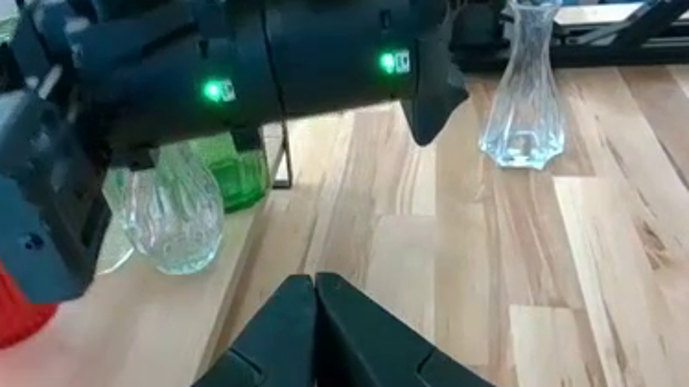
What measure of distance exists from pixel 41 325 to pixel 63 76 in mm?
189

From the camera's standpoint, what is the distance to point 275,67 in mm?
192

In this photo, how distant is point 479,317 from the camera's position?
1.232 feet

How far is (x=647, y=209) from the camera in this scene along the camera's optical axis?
45.6 cm

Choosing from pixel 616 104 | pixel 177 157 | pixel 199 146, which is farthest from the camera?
pixel 616 104

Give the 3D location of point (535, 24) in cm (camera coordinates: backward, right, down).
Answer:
(-46.4, 13.8, -12.5)

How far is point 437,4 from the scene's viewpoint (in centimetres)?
19.8

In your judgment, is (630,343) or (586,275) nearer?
(630,343)

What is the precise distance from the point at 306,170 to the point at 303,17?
1.120ft

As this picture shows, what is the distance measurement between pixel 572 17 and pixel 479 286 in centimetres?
46.8

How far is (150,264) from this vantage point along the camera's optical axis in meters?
0.360

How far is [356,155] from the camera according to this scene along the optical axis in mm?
542

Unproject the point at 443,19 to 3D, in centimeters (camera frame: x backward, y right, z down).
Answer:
(-19.9, 3.1, -5.6)

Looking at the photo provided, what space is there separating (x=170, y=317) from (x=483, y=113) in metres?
0.381

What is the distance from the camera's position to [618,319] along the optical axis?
371 millimetres

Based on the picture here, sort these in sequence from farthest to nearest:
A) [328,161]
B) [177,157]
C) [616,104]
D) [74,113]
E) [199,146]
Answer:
[616,104] > [328,161] > [199,146] > [177,157] > [74,113]

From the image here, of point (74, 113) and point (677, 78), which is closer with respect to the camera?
point (74, 113)

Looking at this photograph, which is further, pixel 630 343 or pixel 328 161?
pixel 328 161

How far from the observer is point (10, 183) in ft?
0.441

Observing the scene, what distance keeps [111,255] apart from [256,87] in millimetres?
223

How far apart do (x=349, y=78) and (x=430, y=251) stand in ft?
0.823

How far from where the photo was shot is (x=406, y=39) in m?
0.193

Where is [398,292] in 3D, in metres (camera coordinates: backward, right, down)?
(-0.397, 0.034, 0.064)
